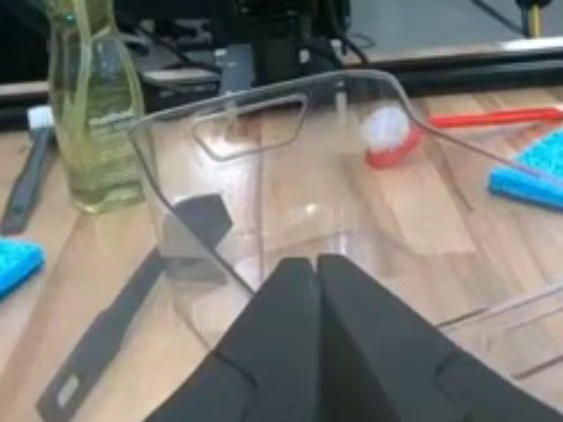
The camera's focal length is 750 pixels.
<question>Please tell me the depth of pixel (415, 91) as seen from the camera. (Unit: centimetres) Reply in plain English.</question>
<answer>Seen from the camera, pixel (415, 91) lies at a depth of 76.1 centimetres.</answer>
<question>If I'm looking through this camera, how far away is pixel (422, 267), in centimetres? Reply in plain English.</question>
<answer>Along the camera's viewing axis, pixel (422, 267) is 46.6 centimetres out.</answer>
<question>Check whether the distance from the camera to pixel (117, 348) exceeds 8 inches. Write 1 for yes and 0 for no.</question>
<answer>1</answer>
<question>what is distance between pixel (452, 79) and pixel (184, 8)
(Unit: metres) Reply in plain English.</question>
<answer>The segment joining pixel (452, 79) and pixel (184, 8) has a length of 0.553 metres.</answer>
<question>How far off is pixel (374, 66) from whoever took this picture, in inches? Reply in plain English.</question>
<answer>The distance between the lens and pixel (374, 66) is 31.6 inches.</answer>
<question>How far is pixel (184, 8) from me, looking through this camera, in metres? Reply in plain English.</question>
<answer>Looking through the camera, pixel (184, 8) is about 1.164 metres away.</answer>
